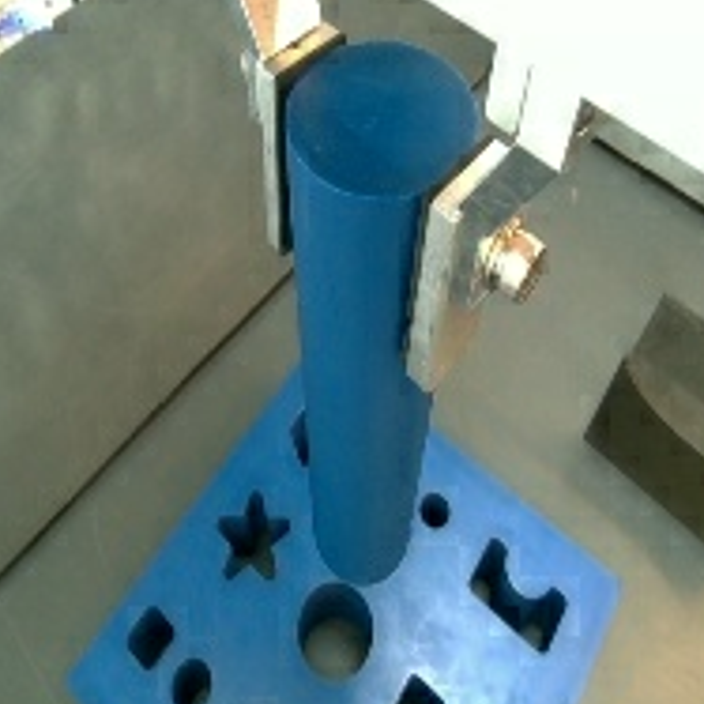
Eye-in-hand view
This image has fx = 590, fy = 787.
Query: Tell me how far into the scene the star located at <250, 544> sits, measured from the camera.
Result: 38.0 centimeters
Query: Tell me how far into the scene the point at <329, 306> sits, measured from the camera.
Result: 13.4 centimeters
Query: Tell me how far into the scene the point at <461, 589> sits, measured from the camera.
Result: 33.7 centimeters
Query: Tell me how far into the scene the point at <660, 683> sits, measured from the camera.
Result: 36.2 centimeters
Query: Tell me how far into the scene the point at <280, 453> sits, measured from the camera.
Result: 37.8 centimeters
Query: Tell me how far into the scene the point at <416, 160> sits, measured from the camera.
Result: 11.8 centimeters
